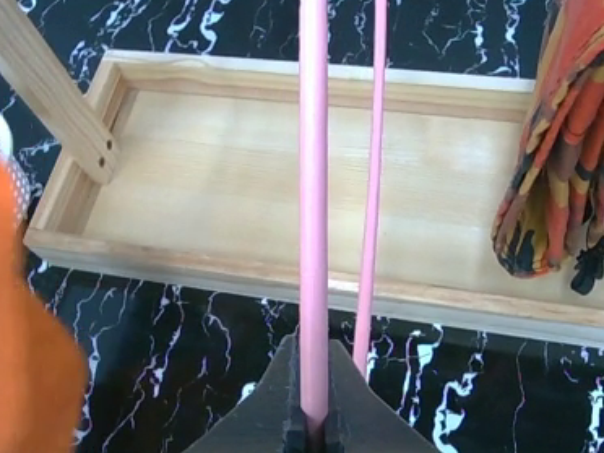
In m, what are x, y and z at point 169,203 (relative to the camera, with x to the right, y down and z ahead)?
(-0.133, -0.022, 0.651)

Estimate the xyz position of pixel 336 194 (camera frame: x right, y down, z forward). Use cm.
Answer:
(3.4, -3.1, 62.4)

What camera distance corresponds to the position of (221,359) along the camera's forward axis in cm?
57.0

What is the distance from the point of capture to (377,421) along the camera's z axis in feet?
0.30

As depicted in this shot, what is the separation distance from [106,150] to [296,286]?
0.26 metres

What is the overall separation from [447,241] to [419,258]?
0.102 feet

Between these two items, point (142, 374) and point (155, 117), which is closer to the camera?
point (142, 374)

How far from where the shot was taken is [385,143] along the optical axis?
2.109 ft

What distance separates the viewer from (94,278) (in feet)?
2.07

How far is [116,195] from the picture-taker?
2.185 ft

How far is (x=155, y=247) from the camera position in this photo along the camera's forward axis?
0.58 m

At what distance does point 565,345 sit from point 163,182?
417 mm

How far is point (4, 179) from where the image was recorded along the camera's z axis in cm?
31.1

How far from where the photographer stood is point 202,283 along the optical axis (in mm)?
596

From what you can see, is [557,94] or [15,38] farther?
[15,38]

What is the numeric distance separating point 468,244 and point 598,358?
147mm

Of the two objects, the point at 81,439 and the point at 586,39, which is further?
the point at 81,439

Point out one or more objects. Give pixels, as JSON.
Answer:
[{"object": "hanger", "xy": [312, 119]}]
